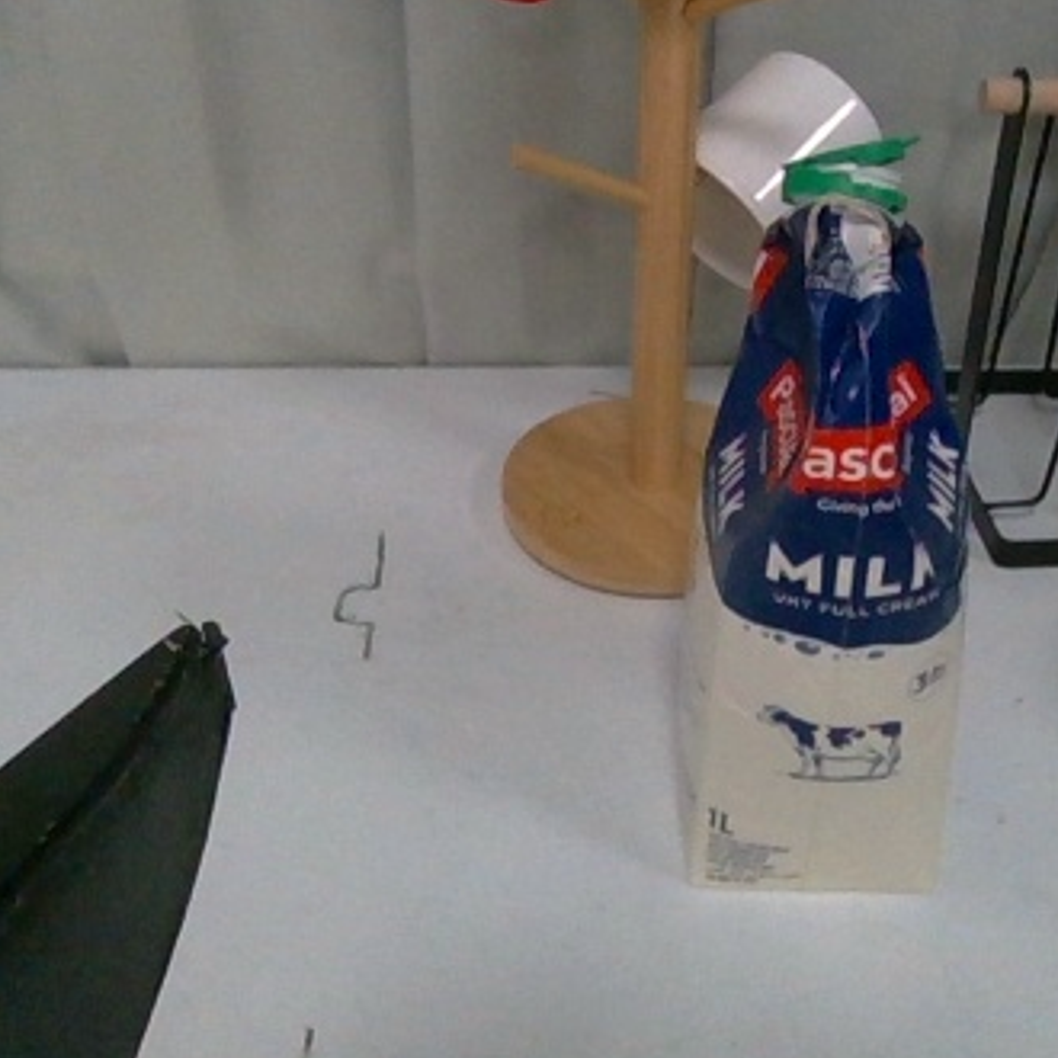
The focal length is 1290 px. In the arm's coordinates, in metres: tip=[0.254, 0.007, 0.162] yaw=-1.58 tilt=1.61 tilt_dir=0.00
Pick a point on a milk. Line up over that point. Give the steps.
Milk: at (835, 543)
Where the gripper would land: below the image
Gap right in the image ≈ 0.047 m
Gap up in the image ≈ 0.166 m
Image right, in the arm's axes = (cos(yaw), sin(yaw)) = (cos(-1.58), sin(-1.58)) = (-0.009, -1.000)
Image up, in the arm's axes = (-sin(yaw), cos(yaw)) = (1.000, -0.009)
Move = gap right × image right + gap up × image up = 0.047 × (-0.009, -1.000) + 0.166 × (1.000, -0.009) = (0.166, -0.048) m
Target = tip + move = (0.254, 0.007) + (0.166, -0.048) = (0.420, -0.041) m
Distance to move = √(0.166² + (-0.048)²) = 0.173 m
Lined up before the move (within 0.02 m)? 0.173 ≥ 0.02, so no
